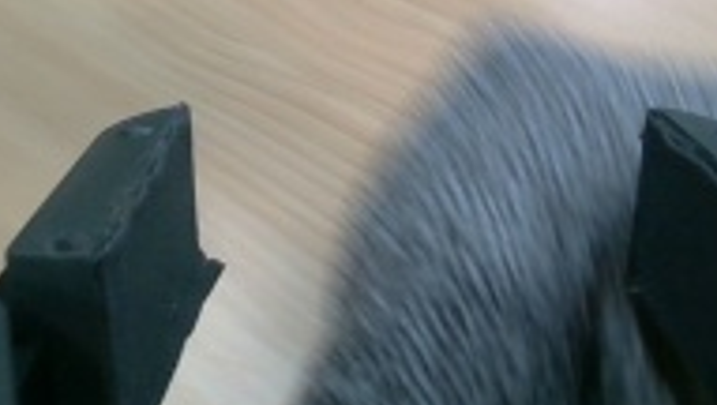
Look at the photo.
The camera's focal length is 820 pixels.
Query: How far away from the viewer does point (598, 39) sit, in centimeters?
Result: I'd estimate 29.7 centimeters.
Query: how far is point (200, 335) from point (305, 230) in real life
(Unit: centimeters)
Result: The distance is about 4.2 centimeters.
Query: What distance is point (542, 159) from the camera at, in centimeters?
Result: It's roughly 12.5 centimeters from the lens.
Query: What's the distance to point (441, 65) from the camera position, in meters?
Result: Somewhere near 0.283 meters.
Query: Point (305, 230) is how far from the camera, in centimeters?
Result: Approximately 22.7 centimeters.
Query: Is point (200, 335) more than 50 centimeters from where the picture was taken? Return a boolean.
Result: false
